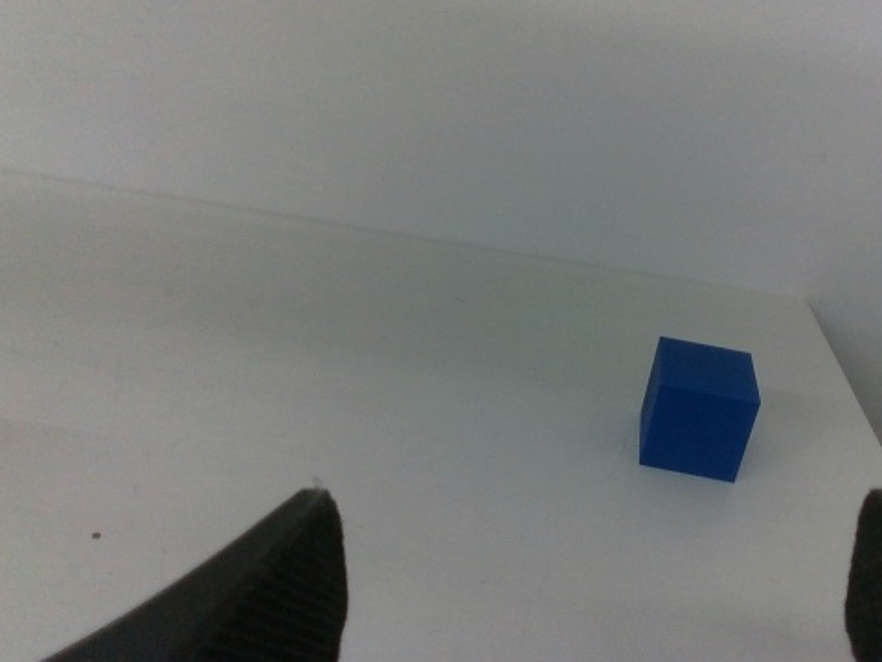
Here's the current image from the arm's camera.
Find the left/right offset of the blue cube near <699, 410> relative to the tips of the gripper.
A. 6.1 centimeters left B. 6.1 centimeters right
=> B. 6.1 centimeters right
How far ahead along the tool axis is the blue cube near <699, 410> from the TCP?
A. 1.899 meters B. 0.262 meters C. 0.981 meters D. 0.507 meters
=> B. 0.262 meters
